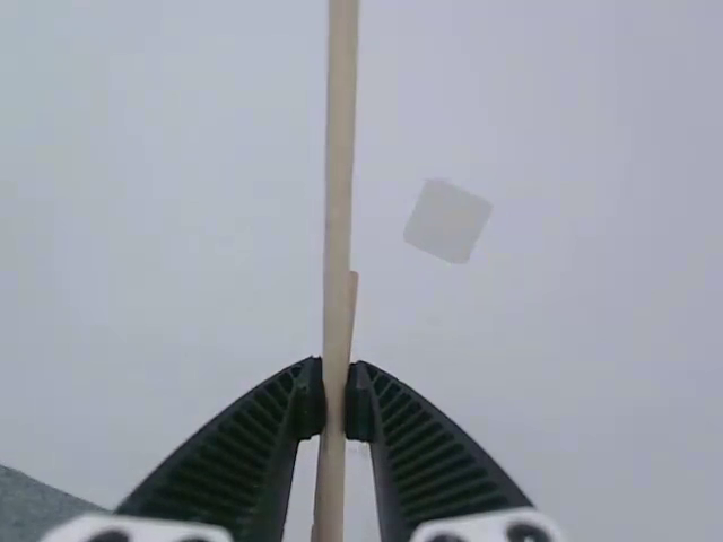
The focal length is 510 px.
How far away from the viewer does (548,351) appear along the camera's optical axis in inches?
16.52

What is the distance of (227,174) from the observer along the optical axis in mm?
419

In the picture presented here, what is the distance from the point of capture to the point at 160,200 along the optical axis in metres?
0.429

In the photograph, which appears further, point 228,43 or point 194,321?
point 194,321

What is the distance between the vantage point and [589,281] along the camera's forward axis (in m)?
0.406

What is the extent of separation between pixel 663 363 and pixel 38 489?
22.21 inches

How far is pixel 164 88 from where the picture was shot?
41.2cm

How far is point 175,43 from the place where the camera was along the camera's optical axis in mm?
405

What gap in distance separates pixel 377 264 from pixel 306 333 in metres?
0.087

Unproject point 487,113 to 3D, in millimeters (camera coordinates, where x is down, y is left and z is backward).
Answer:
(-120, -87, -388)

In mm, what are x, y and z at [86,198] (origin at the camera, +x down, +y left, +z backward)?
(-62, 243, -434)

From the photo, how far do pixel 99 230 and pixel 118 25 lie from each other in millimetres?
168

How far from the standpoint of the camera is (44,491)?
475mm

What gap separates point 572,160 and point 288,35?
0.238 meters

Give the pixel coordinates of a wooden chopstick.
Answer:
(341, 169)

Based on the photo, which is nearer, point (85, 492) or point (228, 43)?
point (228, 43)

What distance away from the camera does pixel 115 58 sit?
411 mm

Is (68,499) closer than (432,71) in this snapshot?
No
